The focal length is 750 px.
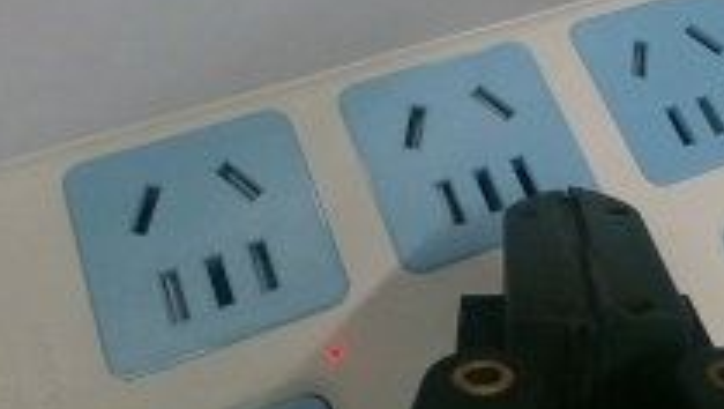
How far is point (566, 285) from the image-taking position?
7.9 cm

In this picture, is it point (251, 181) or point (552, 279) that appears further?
point (251, 181)

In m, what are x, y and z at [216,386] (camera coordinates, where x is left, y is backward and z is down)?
(0.019, -0.106, 0.025)

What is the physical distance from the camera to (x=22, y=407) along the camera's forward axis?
107 mm

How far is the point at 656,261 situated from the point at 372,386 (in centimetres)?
4.4

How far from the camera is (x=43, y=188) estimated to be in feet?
0.390

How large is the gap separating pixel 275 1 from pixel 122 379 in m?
0.092

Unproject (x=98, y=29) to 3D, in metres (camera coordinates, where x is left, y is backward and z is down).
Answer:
(0.053, -0.166, -0.036)

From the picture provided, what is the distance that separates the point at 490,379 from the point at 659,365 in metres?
0.018

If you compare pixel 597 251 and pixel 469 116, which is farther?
pixel 469 116

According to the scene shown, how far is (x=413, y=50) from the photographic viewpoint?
0.416ft

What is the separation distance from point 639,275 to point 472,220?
0.038 metres

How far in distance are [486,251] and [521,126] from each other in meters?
0.023

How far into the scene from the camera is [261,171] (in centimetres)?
11.8

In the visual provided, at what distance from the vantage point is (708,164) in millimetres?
117

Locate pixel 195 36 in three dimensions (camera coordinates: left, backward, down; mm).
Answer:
(34, -165, -35)

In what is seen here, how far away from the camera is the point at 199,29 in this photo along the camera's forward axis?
0.166 meters

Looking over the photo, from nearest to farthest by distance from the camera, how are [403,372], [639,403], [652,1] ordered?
[639,403] < [403,372] < [652,1]

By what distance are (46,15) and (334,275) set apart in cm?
9.6

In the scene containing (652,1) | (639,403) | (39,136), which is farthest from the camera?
(39,136)

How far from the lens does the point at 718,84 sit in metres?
0.123

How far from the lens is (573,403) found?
0.075m
